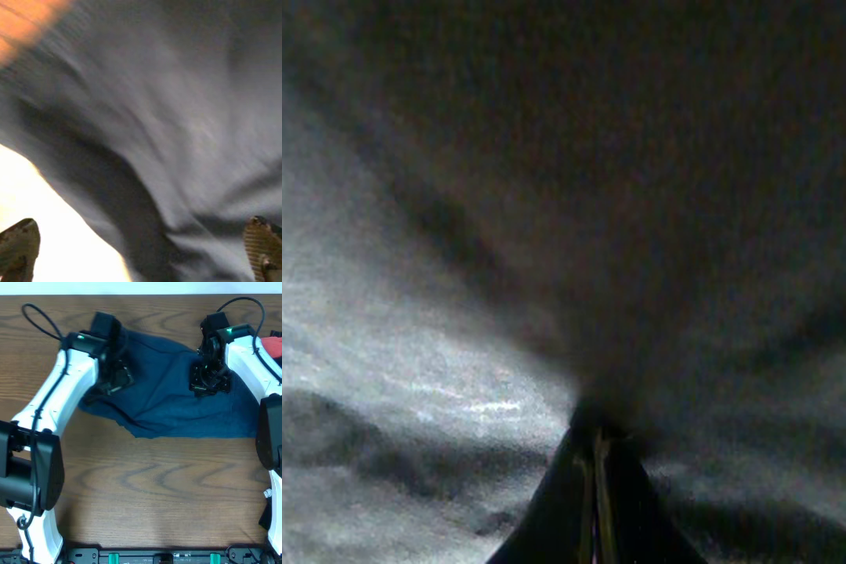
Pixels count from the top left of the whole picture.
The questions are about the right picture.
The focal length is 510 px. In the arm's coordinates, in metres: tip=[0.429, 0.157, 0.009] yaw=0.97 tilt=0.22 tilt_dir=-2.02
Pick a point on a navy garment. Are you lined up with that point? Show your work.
Navy garment: at (408, 345)
Going straight down, the gripper lands at: (600, 430)
Gap right in the image ≈ -0.038 m
Gap up in the image ≈ 0.018 m
Image right, in the arm's axes = (cos(yaw), sin(yaw)) = (cos(0.97), sin(0.97)) = (0.565, 0.825)
Image up, in the arm's axes = (-sin(yaw), cos(yaw)) = (-0.825, 0.565)
Move = gap right · image right + gap up · image up = -0.038 · (0.565, 0.825) + 0.018 · (-0.825, 0.565) = (-0.036, -0.021) m
New position = tip + move = (0.429, 0.157) + (-0.036, -0.021) = (0.393, 0.136) m
Length of the move = √((-0.036)² + (-0.021)²) = 0.042 m
Lined up (within 0.02 m)? 0.042 ≥ 0.02, so no
